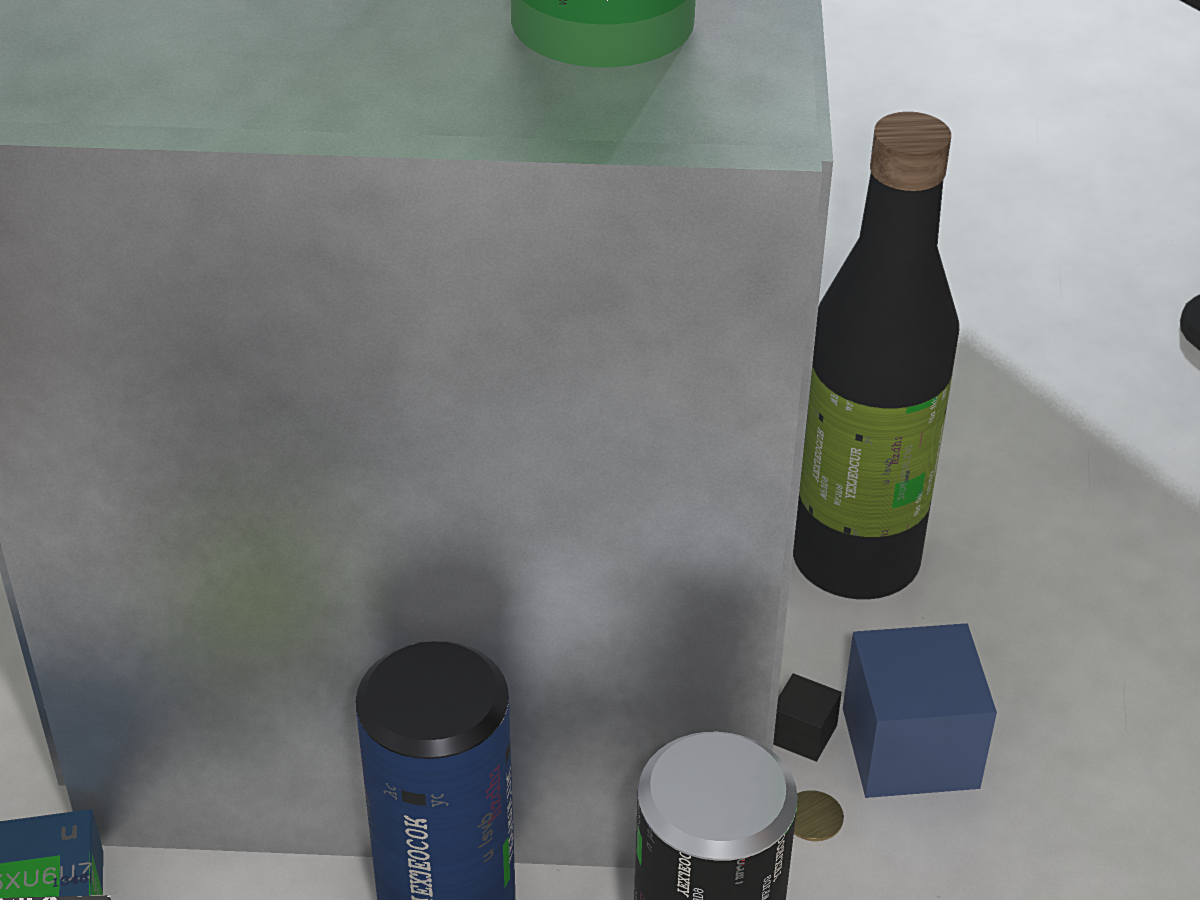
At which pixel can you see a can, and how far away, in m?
(438,774), 0.682 m

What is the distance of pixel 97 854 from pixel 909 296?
0.39 m

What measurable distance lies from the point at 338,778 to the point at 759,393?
0.823 feet

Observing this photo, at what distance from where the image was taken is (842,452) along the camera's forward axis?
2.813 feet

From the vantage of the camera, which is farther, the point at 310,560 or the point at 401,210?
the point at 310,560

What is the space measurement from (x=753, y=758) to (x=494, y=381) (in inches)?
6.14

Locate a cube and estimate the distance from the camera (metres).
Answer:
(806, 716), 0.830 metres

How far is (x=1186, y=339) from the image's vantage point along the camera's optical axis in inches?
41.35

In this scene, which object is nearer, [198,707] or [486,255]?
[486,255]

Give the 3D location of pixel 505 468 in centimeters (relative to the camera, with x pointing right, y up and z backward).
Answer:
(-3.1, -0.6, -65.8)

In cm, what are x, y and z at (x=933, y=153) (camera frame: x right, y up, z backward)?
(12.8, 11.4, -76.9)

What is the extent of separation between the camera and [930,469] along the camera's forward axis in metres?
0.87

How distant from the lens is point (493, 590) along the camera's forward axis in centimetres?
69.7

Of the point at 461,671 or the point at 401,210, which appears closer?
the point at 401,210

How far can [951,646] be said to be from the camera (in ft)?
2.71

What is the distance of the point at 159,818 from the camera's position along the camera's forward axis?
0.79 m

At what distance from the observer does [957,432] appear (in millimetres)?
997

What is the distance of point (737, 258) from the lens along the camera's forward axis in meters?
0.60

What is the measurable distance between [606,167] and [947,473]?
0.44 m
